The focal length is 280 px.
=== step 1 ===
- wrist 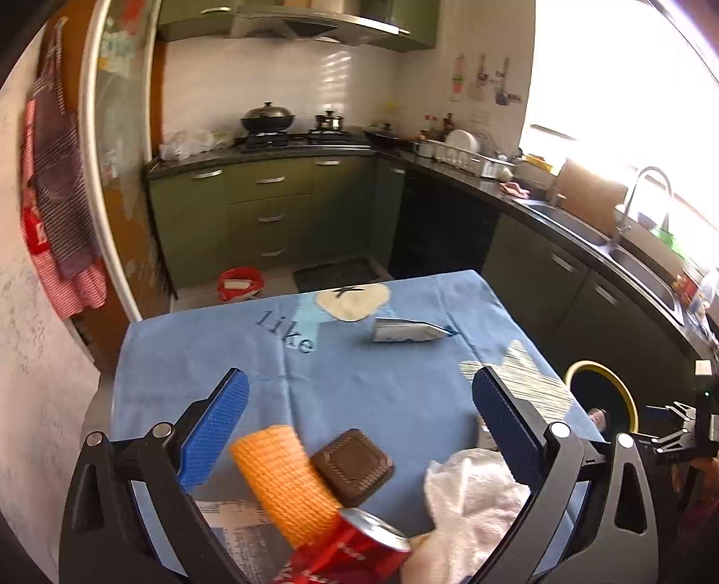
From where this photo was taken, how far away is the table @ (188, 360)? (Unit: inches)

11.9 in

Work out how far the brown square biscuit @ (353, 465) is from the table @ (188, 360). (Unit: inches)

9.4 in

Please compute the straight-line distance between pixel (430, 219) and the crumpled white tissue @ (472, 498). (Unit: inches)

48.0 in

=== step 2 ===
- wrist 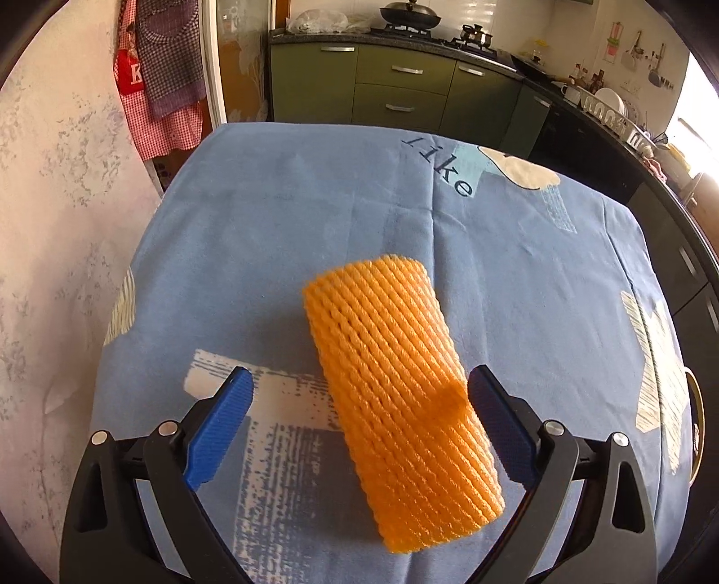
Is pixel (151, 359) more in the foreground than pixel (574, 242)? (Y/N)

Y

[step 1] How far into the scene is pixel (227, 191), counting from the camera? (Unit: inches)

47.3 in

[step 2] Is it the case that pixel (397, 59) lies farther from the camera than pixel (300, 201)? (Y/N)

Y

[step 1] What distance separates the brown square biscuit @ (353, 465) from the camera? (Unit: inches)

8.6 in

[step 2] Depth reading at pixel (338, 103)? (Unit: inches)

43.5 in

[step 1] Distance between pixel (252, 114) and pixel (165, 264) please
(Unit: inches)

37.9 in

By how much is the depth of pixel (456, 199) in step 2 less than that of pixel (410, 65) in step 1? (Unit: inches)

50.4 in

